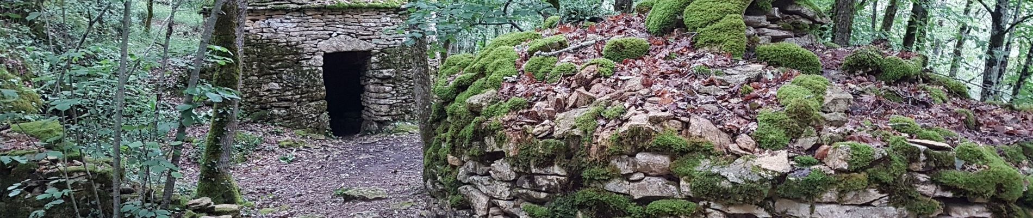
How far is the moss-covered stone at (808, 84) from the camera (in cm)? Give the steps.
Endpoints: (793, 79), (826, 93)
True size: about 24.7 cm
Apparent size = sqrt((826 - 793)^2 + (93 - 79)^2) = 36 px
Focal length: about 560 px
Distance = focal length * true size / apparent size = 560 * 24.7 / 36 = 384.2 cm
